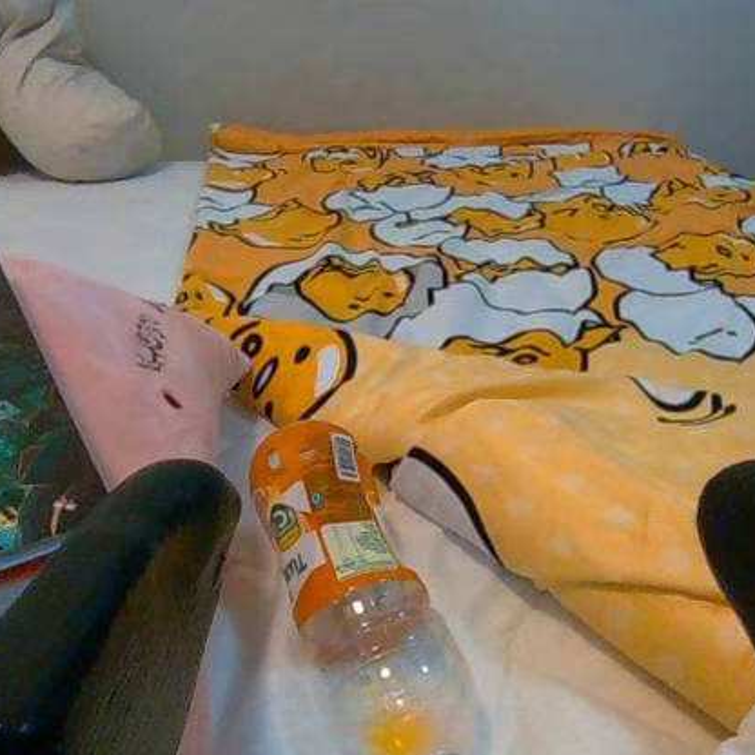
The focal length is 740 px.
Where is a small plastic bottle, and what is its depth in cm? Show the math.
Location: (362, 628)
Endpoints: (317, 664), (437, 614)
Span in pixels = sqrt((437 - 317)**2 + (664 - 614)**2) = 130 px
Real span ~ 5.2 cm
Depth = focal length * real span / span in pixels = 740 * 5.2 / 130 = 29.6 cm
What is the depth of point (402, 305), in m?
0.609
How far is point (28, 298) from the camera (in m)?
0.306
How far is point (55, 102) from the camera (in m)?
0.973
